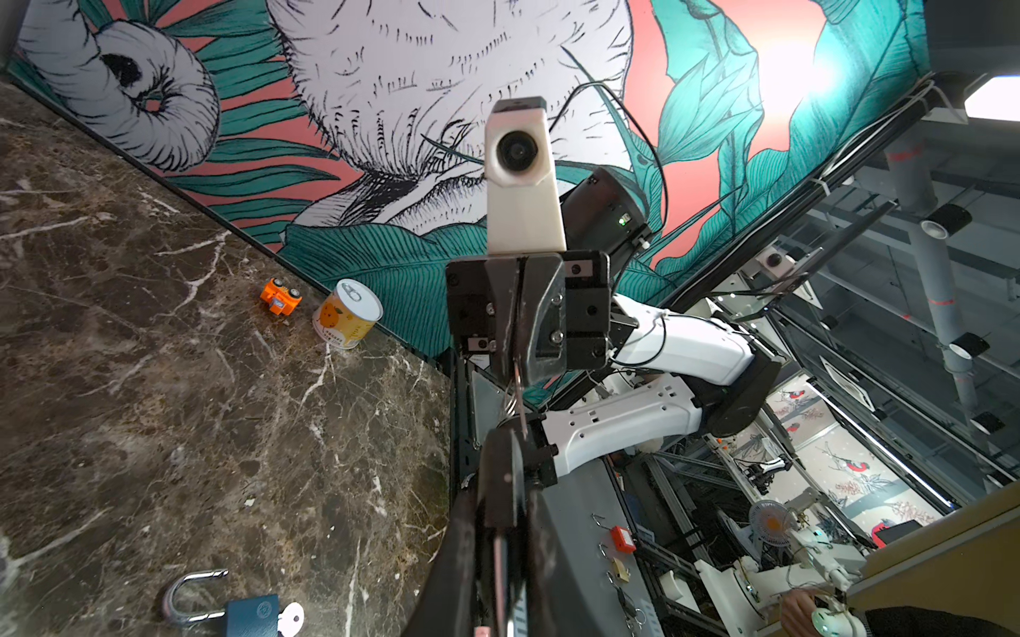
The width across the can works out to 9.4 centimeters.
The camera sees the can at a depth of 49.0 centimeters.
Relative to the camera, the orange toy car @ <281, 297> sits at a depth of 46.7 centimeters.
